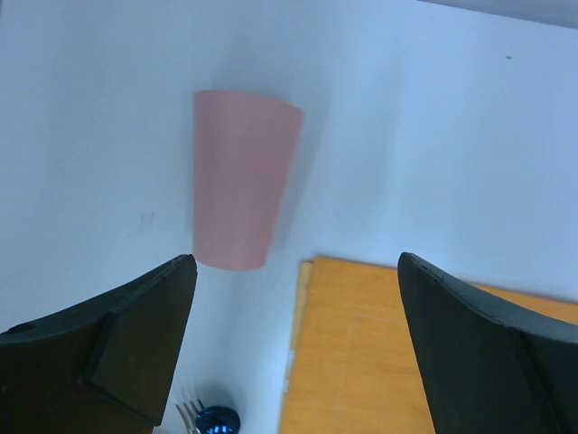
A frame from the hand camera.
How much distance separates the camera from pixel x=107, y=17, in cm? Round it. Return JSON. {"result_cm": 32}
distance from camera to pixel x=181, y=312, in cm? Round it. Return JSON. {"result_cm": 13}
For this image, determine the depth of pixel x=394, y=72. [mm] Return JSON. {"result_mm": 319}
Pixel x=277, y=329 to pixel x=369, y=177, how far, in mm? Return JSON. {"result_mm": 164}
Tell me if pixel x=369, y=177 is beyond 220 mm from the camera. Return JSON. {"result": true}
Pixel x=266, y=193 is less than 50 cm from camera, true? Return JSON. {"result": true}
